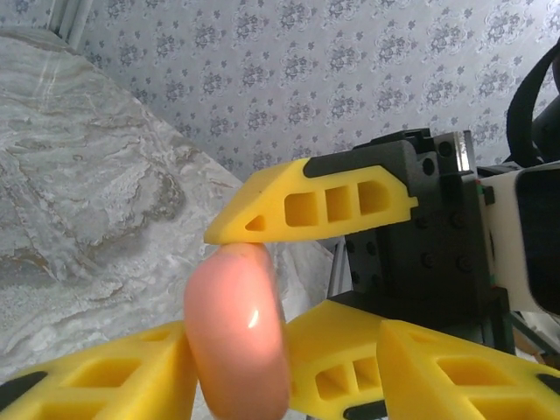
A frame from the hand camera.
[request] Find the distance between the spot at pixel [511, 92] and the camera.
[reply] 23.7 in
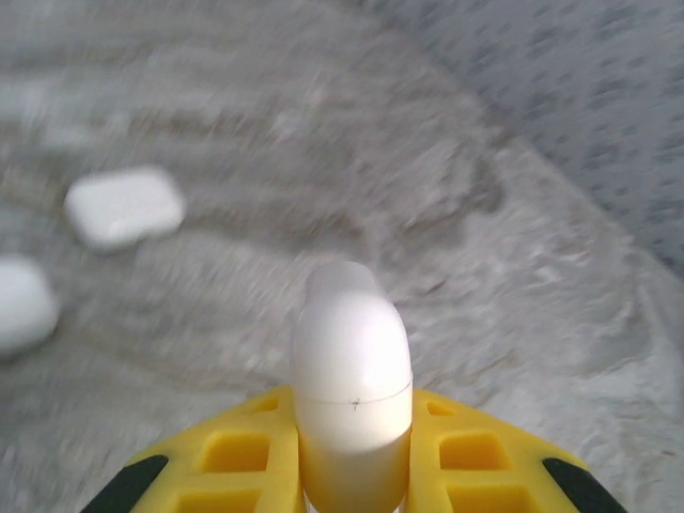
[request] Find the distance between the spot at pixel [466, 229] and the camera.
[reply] 16.1 in
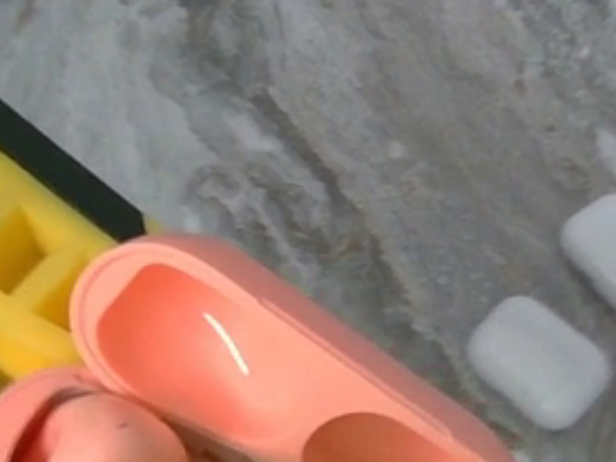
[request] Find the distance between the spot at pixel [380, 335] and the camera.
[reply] 16.4 in
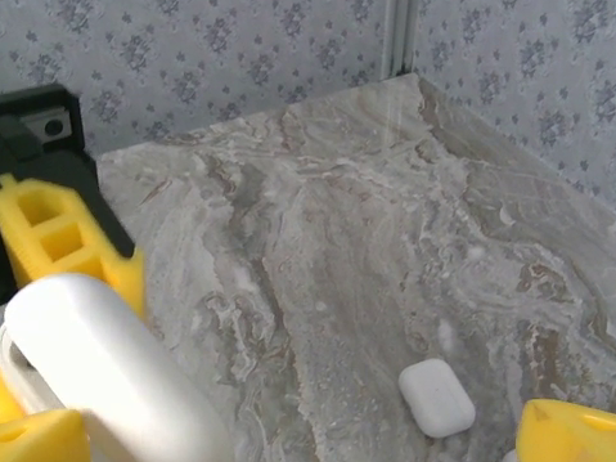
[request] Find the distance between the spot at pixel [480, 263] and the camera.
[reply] 19.7 in
